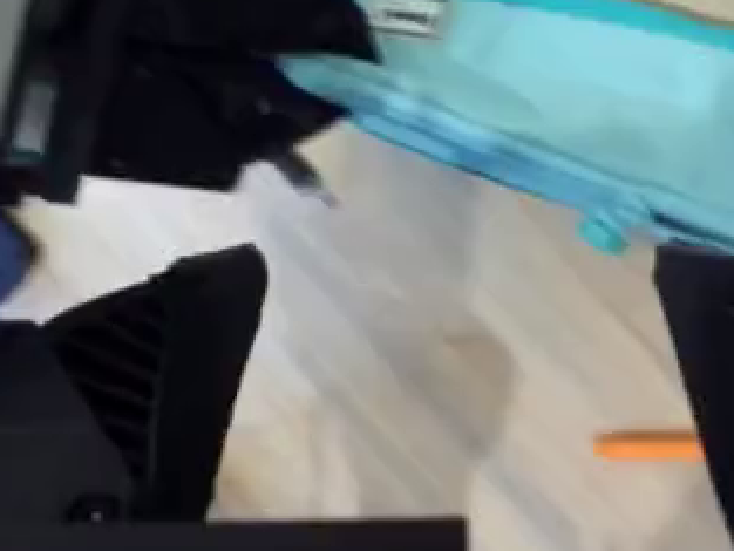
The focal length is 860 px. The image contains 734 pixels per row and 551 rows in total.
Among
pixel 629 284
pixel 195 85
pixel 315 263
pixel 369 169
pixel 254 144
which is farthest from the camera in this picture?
pixel 315 263

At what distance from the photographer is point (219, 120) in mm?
272

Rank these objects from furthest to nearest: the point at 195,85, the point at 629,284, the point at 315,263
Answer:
the point at 315,263 → the point at 629,284 → the point at 195,85

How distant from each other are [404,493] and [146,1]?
0.32 m

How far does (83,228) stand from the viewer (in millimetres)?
493

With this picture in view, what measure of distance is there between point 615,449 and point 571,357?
0.161 ft

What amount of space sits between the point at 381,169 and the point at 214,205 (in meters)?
0.10

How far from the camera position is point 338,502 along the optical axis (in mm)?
504

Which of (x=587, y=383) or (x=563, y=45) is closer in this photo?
(x=563, y=45)

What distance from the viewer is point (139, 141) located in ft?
0.85

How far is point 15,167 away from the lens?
0.24 meters

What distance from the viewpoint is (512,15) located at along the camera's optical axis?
30.2cm

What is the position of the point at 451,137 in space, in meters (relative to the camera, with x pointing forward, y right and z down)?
(0.277, 0.028, -0.045)

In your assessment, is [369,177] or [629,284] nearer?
[629,284]

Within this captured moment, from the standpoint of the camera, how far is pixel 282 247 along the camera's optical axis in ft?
1.45

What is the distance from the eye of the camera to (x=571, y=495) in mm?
435

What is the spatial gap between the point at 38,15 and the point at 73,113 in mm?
28

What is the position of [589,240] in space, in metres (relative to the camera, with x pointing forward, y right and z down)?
(0.277, 0.073, -0.012)

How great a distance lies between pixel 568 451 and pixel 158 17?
29.0 cm

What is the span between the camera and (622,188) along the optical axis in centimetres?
26.1

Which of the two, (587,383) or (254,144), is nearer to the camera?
(254,144)

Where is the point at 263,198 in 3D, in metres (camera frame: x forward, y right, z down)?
(0.434, -0.051, -0.039)
